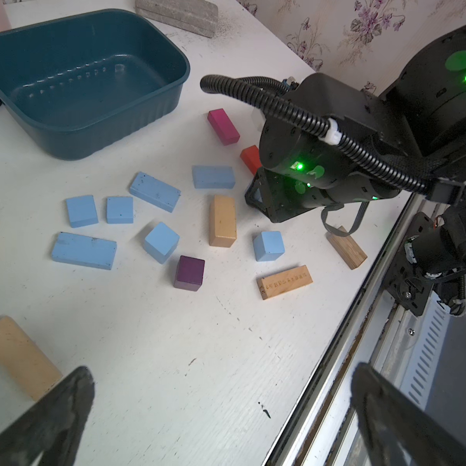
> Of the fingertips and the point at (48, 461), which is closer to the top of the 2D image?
the fingertips
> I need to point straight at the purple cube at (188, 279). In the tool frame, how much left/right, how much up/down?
left 1.6 in / down 3.7 in
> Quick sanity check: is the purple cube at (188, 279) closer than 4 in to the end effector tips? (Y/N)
N
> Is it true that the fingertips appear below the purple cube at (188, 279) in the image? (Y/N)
Y
